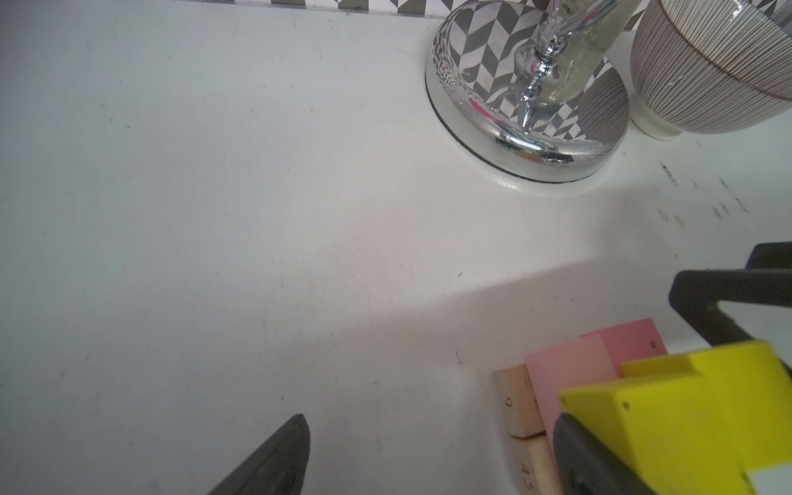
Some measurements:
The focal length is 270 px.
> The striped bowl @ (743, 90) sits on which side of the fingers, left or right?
right
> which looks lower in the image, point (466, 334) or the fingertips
the fingertips
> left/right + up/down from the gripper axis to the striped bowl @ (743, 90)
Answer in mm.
185mm to the right and 105mm up
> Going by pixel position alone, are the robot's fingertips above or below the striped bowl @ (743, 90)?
below
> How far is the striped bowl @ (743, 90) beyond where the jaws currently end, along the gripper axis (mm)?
about 125mm
